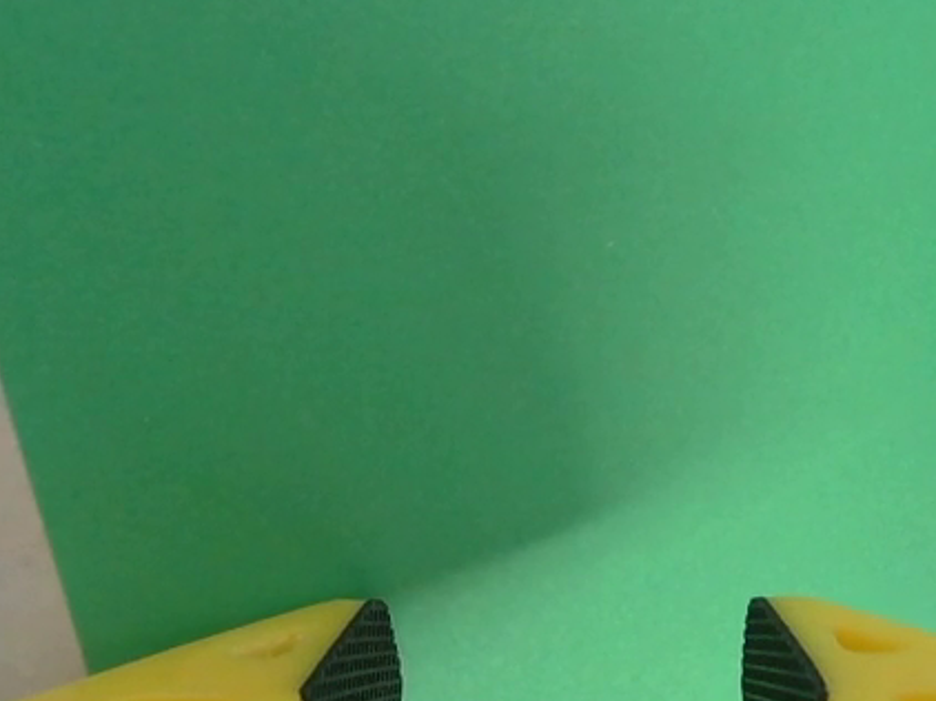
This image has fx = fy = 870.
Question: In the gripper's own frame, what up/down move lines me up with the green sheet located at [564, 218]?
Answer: Up 3.9 cm

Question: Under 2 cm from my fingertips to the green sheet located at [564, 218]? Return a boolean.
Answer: False

